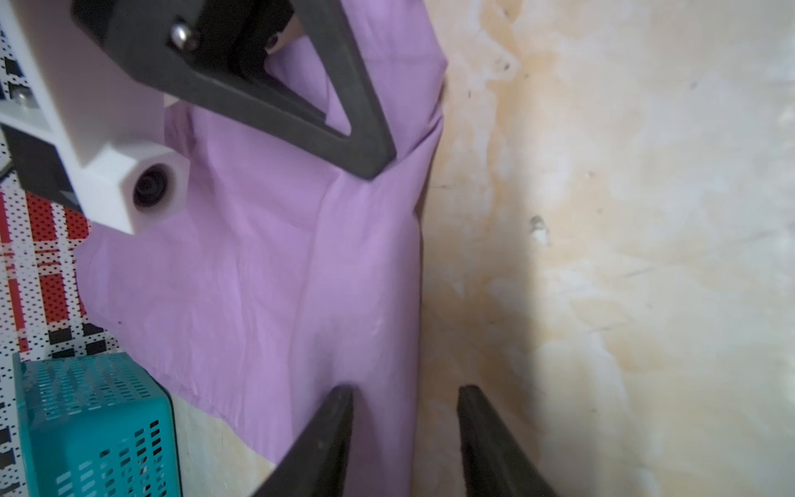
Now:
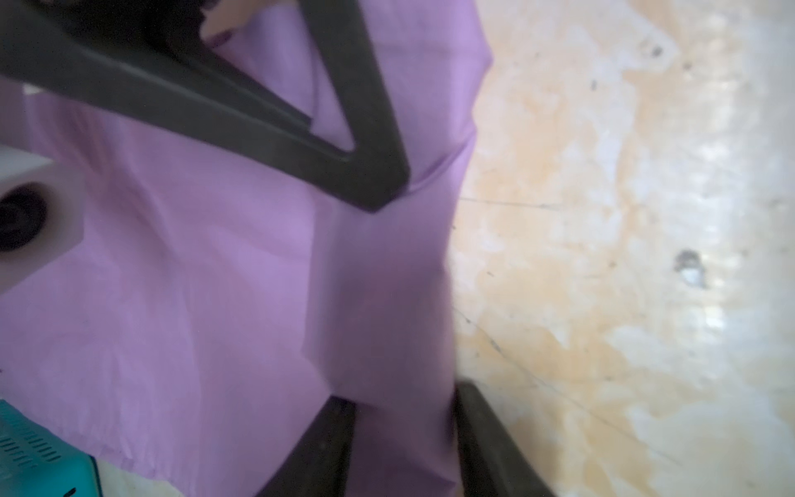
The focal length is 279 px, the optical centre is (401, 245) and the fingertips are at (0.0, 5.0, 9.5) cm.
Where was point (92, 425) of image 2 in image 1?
[174, 367]
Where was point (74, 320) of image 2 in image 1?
[163, 286]
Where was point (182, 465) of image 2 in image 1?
[230, 403]
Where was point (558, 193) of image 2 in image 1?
[451, 176]
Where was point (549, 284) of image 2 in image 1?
[449, 248]
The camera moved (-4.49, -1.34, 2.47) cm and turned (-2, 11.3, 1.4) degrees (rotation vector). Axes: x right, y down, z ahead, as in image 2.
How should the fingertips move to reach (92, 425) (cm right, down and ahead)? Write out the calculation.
Match in image 1: (174, 367)
Lens distortion: small
With the camera's turn undone = (174, 367) rotated by (2, -11.3, -1.4) degrees = (73, 387)
Parallax in y = 387 - 425 = -38 px
Pixels from centre = 387 - 245 = 142 px
Depth = (focal length * move down - pixels from centre * move ahead) / parallax = (279 * (-1.34) - 142 * 2.47) / (-38) = (-373.86 - 350.74) / (-38) = -724.6 / (-38) = 19.1 cm
Right of the camera: about -21.3 cm
Down from the camera: about 11.5 cm
Offset = (right, down, depth) - fingertips = (-21.3, 11.5, 19.1) - (0.0, 5.0, 9.5) = (-21.3, 6.5, 9.6) cm
Would closing now pinch that exact spot? no
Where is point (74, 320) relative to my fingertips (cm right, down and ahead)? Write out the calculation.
Match in image 1: (163, 286)
Lens distortion: small
With the camera's turn undone = (163, 286) rotated by (2, -11.3, -1.4) degrees = (50, 292)
Parallax in y = 292 - 320 = -28 px
Pixels from centre = 292 - 245 = 47 px
Depth = (focal length * move down - pixels from centre * move ahead) / parallax = (279 * (-1.34) - 47 * 2.47) / (-28) = (-373.86 - 116.09) / (-28) = -489.95 / (-28) = 17.5 cm
Right of the camera: about -20.6 cm
Down from the camera: about 4.4 cm
Offset = (right, down, depth) - fingertips = (-20.6, 4.4, 17.5) - (0.0, 5.0, 9.5) = (-20.6, -0.6, 8.0) cm
Would closing now pinch that exact spot? no
